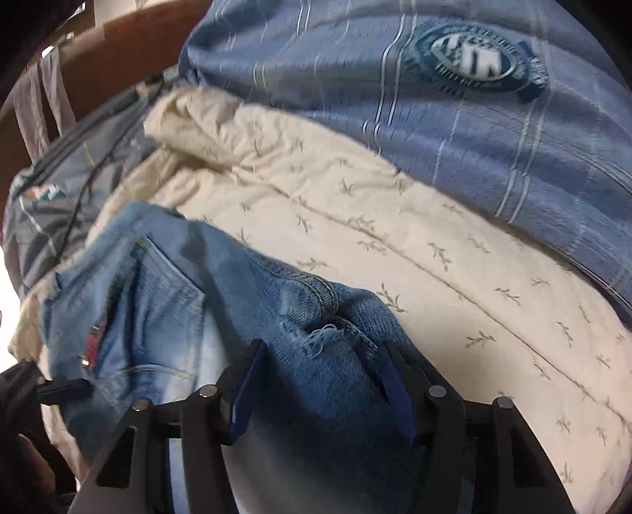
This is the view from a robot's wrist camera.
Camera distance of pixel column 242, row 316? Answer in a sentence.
That's 117 millimeters.
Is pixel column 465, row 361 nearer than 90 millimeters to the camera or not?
no
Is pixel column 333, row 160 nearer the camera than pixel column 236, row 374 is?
no
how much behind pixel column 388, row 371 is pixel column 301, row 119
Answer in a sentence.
The gap is 178 millimeters.
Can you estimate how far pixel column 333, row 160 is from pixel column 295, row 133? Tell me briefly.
Approximately 72 millimeters.
